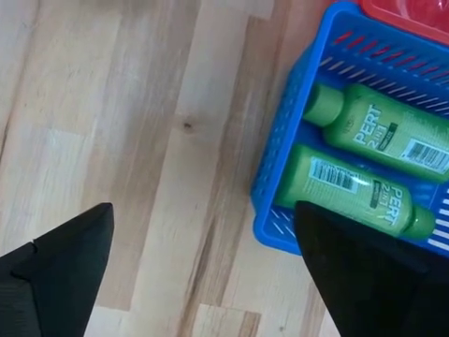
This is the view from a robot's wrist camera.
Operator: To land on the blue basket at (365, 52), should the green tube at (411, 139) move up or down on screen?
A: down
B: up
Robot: B
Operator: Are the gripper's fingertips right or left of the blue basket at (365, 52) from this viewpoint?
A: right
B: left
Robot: B
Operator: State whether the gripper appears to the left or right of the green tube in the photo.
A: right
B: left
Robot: B
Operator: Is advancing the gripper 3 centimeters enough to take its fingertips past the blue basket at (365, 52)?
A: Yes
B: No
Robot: B
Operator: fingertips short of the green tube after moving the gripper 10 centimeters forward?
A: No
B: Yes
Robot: A
